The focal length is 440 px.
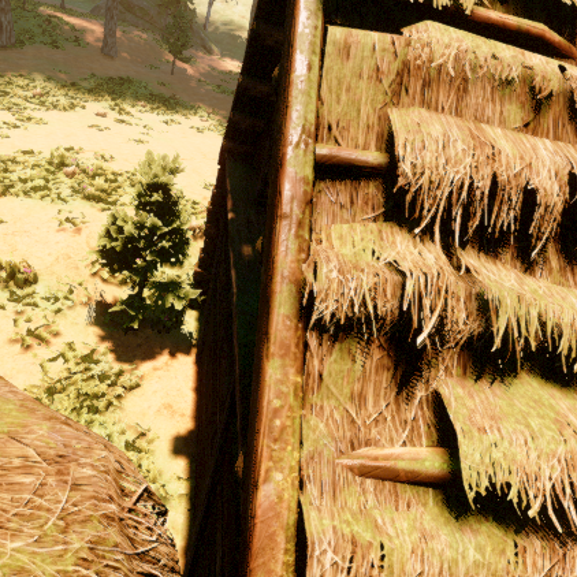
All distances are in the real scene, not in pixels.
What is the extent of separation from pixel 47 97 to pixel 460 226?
2061 cm

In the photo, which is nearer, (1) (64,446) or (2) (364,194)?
(1) (64,446)

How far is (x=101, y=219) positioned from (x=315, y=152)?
9.10 meters

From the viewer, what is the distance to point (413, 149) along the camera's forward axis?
2.26 m

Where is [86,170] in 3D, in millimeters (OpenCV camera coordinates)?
(-5503, -3265, 11782)

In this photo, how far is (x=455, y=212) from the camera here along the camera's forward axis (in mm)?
2289

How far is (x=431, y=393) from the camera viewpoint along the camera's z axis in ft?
7.14

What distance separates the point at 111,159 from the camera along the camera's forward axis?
13.5m

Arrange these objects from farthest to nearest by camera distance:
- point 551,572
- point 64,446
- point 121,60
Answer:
point 121,60 > point 551,572 > point 64,446

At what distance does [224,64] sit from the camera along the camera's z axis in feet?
109

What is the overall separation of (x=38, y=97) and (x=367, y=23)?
19.5 meters

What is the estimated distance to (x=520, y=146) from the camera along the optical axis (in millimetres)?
2476

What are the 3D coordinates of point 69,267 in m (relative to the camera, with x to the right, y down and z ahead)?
(-4.51, -0.47, 9.01)

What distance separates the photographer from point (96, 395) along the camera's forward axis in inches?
284

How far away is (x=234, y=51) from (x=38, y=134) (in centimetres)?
2957

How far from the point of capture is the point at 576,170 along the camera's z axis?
8.25ft

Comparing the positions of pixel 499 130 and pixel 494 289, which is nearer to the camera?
pixel 494 289

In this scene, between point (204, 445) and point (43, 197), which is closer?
point (204, 445)

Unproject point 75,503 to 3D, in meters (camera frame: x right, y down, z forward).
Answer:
(-0.67, 0.67, 1.43)

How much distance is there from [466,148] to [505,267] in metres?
0.70

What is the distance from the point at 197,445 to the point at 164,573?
546 cm

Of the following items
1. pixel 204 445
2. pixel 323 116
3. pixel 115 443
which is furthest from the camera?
pixel 115 443

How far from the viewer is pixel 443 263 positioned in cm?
217
